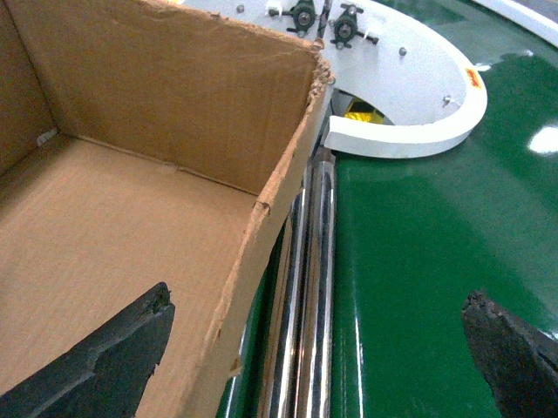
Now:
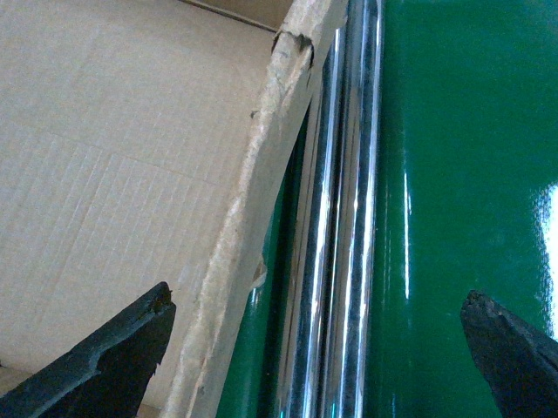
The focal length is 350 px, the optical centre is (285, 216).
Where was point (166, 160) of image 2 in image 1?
[170, 281]
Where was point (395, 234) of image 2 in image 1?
[348, 347]
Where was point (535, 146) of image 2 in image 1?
[452, 281]
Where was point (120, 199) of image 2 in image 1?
hidden
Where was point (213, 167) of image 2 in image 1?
[206, 288]
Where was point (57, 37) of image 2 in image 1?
[105, 194]
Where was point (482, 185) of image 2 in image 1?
[414, 310]
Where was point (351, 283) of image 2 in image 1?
[312, 388]
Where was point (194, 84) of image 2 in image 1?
[198, 228]
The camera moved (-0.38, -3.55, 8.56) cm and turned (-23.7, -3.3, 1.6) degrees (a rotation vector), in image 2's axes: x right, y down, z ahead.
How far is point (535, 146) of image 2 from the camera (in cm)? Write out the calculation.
In image 1: (452, 281)
Lens distortion: small
Without the rotation = (452, 281) rotated by (23.7, 3.3, -1.6) degrees = (480, 128)
Disparity in x = 480 - 535 = -55 px
Pixels from centre = 480 - 285 = 195 px
Depth = (focal length * move right - pixels from centre * move ahead) / disparity = (350 * (-0.38) - 195 * 8.56) / (-55) = (-133 - 1669.2) / (-55) = -1802.2 / (-55) = 32.8 cm
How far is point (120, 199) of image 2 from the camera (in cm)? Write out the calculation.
In image 1: hidden, so can't triangulate
Depth ≈ 24.5 cm
